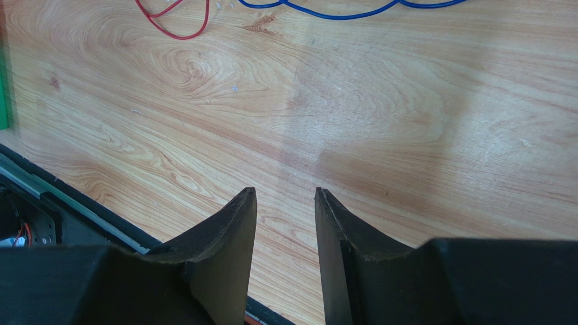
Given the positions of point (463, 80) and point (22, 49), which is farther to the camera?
point (22, 49)

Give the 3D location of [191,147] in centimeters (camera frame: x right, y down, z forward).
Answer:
(-7.5, -1.1, 23.3)

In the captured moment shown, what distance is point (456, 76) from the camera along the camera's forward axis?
0.139 m

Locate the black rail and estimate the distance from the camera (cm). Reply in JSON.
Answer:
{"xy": [75, 206], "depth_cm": 35.6}

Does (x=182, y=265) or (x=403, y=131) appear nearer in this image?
(x=182, y=265)

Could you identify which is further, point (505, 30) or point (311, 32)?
point (311, 32)

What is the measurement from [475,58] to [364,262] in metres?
0.128

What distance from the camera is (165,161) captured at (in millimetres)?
251

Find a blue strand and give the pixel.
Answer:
(339, 17)

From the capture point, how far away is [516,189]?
137 mm

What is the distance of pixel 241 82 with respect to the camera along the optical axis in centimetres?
19.7

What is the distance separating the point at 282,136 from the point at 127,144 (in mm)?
166

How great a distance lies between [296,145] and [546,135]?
12.4 cm

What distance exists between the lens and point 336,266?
81 mm

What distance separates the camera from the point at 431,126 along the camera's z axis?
5.85 inches

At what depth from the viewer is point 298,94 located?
0.180 meters

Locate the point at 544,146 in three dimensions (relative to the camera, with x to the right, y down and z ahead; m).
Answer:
(0.116, -0.007, 0.129)

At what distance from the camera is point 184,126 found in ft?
0.760

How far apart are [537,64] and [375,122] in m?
0.072
